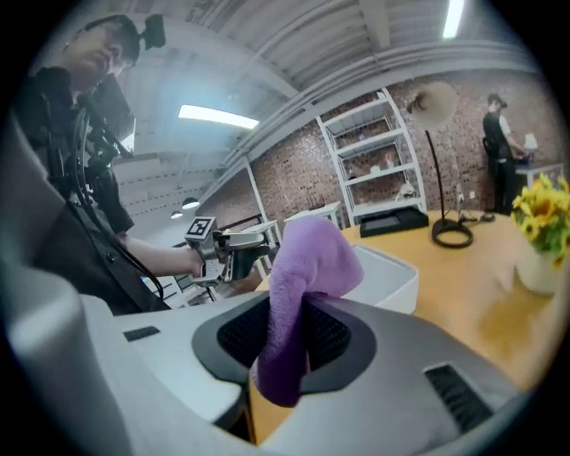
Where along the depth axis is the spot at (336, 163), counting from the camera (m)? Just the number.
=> 1.66
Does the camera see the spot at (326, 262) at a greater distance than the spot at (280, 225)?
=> no
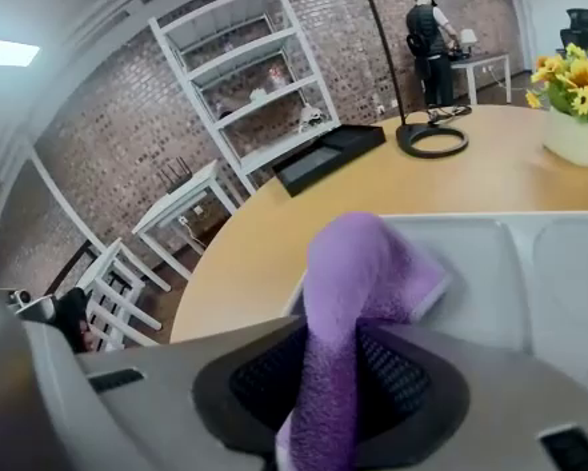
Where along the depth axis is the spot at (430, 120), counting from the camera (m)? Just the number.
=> 0.40
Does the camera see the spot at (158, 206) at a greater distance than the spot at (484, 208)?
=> yes
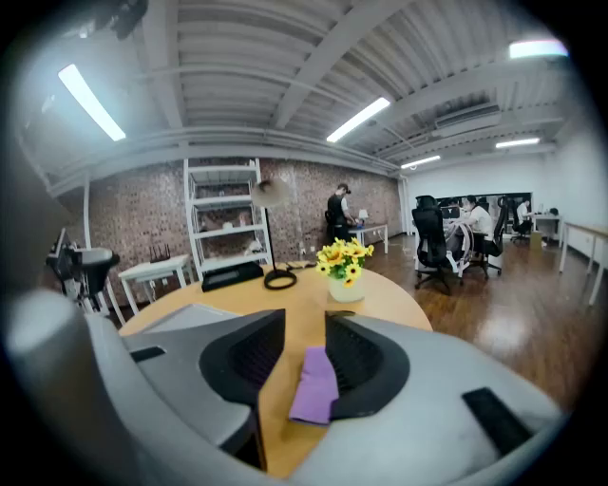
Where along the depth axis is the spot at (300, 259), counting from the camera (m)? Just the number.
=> 2.99
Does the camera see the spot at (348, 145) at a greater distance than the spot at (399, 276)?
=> yes
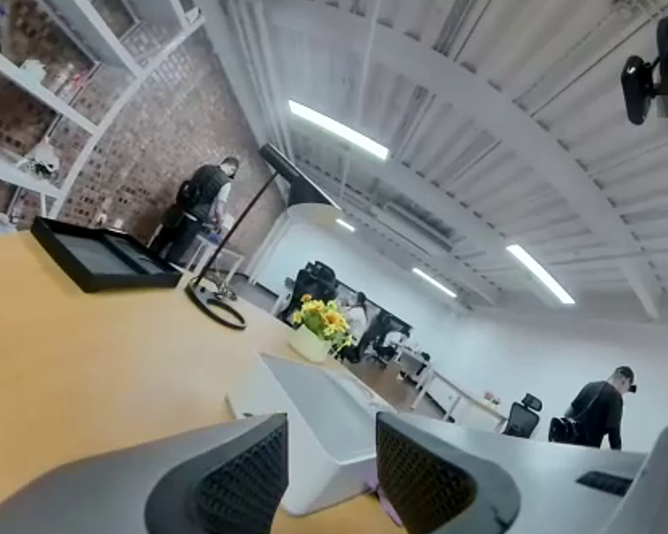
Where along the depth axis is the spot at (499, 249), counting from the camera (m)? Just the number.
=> 3.21
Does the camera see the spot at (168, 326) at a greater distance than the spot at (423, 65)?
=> no
